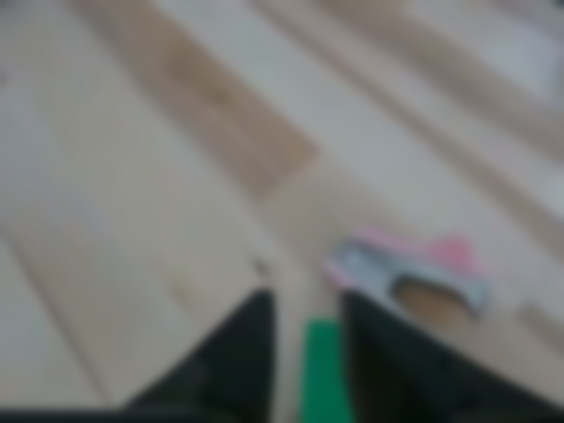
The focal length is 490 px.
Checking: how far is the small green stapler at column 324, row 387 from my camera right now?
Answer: 0.155 m
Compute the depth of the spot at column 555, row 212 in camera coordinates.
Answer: 0.197 m
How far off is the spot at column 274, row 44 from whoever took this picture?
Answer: 0.256 m
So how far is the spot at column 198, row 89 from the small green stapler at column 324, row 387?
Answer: 0.158 m
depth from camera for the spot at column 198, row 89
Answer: 0.246 m
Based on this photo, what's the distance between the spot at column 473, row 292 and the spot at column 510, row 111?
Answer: 0.099 m
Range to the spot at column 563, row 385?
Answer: 0.167 m
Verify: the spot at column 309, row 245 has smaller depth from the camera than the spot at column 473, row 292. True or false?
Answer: False
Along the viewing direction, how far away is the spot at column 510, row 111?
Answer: 0.222 m
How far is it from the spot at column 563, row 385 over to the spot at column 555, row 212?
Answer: 0.067 m
